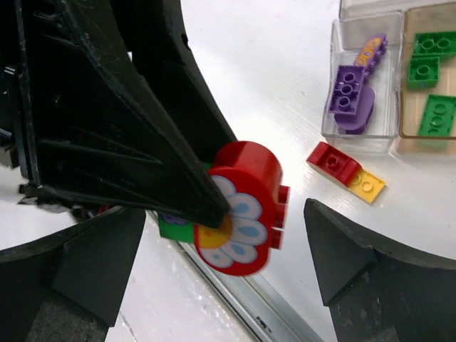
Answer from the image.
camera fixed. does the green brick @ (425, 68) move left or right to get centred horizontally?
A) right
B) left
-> B) left
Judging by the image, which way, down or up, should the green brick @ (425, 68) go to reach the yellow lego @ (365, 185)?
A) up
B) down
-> B) down
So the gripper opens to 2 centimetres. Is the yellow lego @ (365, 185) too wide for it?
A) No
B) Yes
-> B) Yes
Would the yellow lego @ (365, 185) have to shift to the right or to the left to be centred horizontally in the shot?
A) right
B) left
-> B) left
